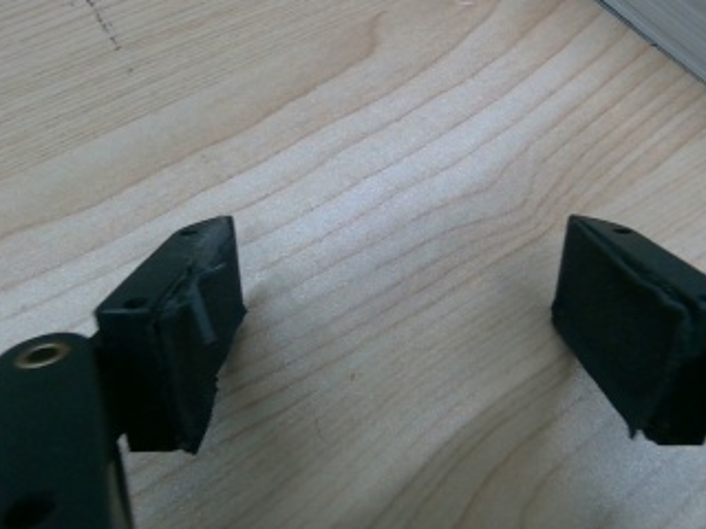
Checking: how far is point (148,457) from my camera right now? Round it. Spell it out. Ten centimetres
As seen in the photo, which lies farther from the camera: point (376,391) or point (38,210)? Point (38,210)
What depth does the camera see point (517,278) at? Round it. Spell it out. Eleven centimetres
